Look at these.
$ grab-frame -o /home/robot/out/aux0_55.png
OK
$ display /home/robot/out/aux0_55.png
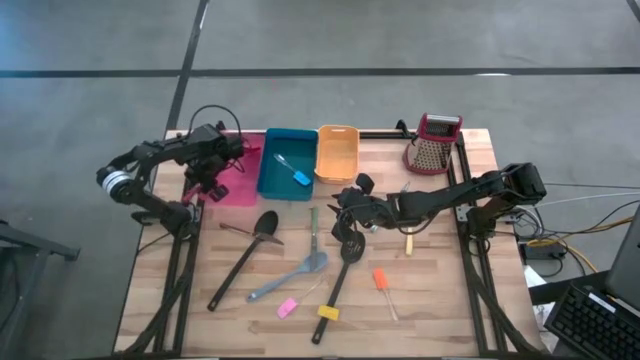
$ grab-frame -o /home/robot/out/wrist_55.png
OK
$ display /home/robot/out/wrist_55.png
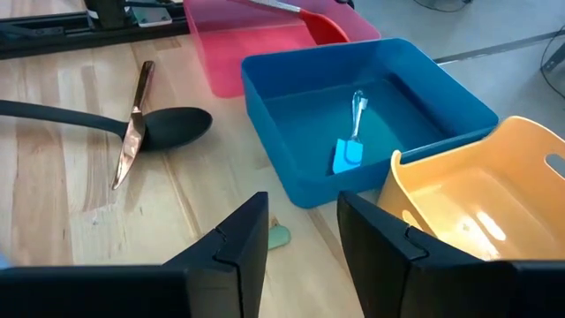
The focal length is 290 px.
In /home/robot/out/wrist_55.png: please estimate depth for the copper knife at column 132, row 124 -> Approx. 31.4 centimetres
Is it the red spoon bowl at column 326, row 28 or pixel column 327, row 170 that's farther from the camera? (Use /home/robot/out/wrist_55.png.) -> The red spoon bowl at column 326, row 28
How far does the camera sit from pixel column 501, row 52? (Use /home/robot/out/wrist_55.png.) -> Approx. 231.8 centimetres
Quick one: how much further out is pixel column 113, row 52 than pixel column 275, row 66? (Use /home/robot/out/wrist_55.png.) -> Approx. 6.6 centimetres
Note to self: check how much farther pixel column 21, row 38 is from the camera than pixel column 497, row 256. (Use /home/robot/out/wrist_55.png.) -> Approx. 10.3 centimetres
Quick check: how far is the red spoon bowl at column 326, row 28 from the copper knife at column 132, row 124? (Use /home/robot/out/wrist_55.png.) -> Approx. 33.4 centimetres
